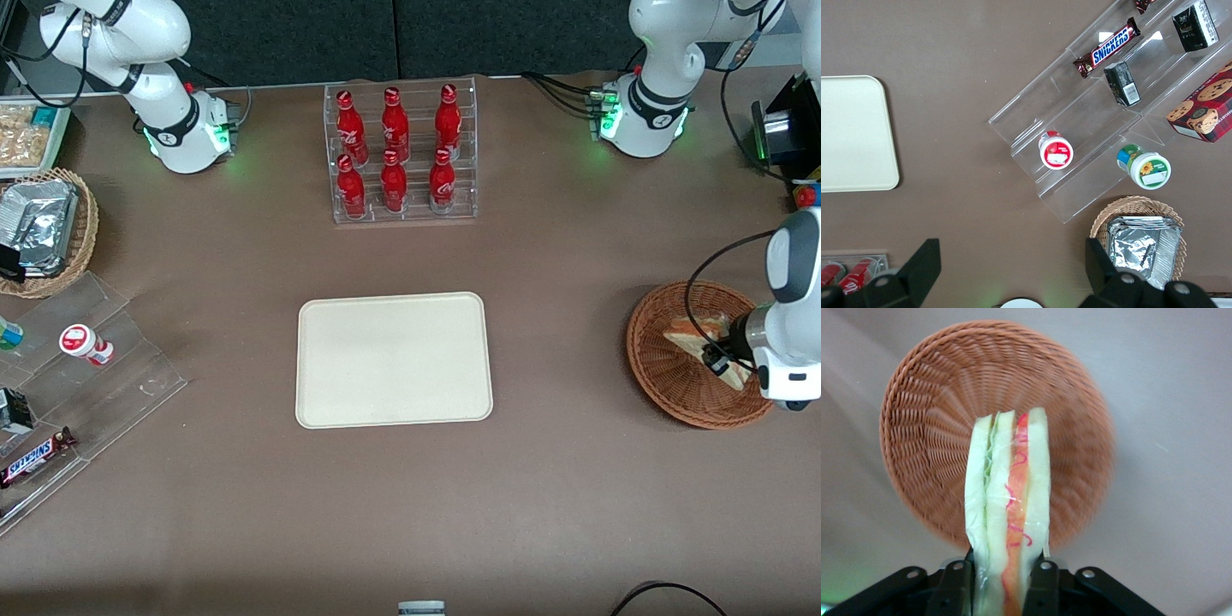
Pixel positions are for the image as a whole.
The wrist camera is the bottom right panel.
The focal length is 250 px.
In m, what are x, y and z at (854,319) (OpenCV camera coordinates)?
(-0.235, -0.198, 0.337)

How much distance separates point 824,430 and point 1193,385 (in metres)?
0.535

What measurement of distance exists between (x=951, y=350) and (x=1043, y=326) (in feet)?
0.369

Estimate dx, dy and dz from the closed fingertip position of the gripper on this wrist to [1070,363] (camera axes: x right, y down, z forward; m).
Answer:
(0.055, -0.156, 0.088)

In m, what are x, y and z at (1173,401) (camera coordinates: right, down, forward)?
(0.172, -0.076, 0.293)

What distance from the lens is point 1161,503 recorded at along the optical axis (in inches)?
13.10

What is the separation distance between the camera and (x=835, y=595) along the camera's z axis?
1.698 feet

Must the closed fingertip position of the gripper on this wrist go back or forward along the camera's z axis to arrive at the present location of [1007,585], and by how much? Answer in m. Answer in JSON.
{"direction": "back", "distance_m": 0.042}

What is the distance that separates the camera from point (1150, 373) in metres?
0.289

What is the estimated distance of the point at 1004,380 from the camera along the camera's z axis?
308 mm

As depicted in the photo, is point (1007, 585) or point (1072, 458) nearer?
point (1007, 585)

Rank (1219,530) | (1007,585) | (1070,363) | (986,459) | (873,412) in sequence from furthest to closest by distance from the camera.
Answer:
1. (873,412)
2. (1219,530)
3. (1070,363)
4. (986,459)
5. (1007,585)

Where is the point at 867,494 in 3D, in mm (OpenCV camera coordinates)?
(-277, 51, 425)

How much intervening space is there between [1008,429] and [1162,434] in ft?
0.777

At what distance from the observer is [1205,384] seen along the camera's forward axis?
282 mm

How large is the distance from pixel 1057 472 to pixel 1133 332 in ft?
0.612

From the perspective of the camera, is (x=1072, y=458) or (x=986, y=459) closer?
(x=986, y=459)

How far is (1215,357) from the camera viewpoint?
0.896 feet

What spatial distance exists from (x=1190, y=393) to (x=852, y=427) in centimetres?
47.7

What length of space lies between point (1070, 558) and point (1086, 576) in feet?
0.978

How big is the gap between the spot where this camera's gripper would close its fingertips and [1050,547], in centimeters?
16.6

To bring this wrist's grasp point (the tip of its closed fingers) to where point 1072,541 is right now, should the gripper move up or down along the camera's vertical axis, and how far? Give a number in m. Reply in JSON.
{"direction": "down", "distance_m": 0.063}

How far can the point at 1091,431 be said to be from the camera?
11.32 inches

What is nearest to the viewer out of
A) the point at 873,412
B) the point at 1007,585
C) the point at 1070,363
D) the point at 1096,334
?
the point at 1007,585

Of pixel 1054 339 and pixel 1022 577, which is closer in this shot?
pixel 1022 577

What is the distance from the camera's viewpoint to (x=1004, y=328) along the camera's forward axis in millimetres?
255

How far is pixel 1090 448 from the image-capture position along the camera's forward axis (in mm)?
298
